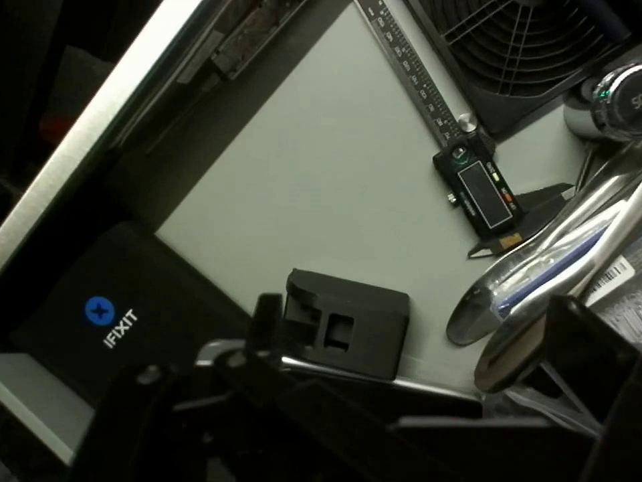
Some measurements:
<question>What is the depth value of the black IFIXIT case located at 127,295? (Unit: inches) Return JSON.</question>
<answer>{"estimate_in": 13}</answer>
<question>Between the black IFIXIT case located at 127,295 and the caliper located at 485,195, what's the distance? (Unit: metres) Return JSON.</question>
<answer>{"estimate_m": 0.24}</answer>
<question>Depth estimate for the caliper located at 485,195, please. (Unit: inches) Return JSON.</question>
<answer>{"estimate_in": 12}</answer>
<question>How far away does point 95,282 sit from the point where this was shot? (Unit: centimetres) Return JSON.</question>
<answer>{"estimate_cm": 34}</answer>
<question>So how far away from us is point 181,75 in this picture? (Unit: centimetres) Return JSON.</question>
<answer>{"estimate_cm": 30}</answer>
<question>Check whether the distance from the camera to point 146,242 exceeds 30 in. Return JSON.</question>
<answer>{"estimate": false}</answer>
